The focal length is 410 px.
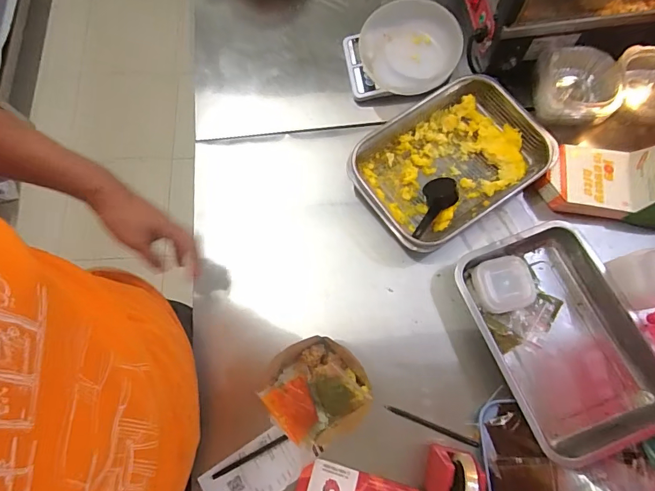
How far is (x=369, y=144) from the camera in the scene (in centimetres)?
71.1

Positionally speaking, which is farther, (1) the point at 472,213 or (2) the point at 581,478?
(1) the point at 472,213

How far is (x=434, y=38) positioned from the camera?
721 millimetres

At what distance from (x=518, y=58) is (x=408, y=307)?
1.526ft

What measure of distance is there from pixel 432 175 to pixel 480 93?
164mm

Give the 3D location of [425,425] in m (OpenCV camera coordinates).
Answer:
(0.147, 0.270, 0.616)

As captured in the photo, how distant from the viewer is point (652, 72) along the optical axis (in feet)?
2.316

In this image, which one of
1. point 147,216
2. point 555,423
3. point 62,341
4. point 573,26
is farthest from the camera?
point 573,26

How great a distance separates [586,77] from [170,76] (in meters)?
2.035

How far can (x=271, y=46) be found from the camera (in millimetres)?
776

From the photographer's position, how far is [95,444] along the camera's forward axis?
0.841ft

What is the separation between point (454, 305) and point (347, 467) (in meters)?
0.288

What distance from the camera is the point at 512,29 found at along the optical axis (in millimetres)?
651

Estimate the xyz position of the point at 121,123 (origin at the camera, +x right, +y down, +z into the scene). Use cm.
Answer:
(-108.8, -64.4, 216.7)

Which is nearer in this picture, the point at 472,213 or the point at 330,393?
the point at 330,393

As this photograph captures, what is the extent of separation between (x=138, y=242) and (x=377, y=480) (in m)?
0.465

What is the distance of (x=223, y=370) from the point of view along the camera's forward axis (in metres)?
0.718

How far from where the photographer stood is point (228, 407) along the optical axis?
0.691 meters

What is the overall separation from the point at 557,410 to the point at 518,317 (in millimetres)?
139

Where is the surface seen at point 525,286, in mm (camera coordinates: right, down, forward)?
(293, 61, 608)

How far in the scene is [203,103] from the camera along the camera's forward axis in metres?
0.798

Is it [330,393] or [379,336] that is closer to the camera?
[330,393]

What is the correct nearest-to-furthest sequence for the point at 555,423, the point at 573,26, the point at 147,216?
1. the point at 147,216
2. the point at 555,423
3. the point at 573,26
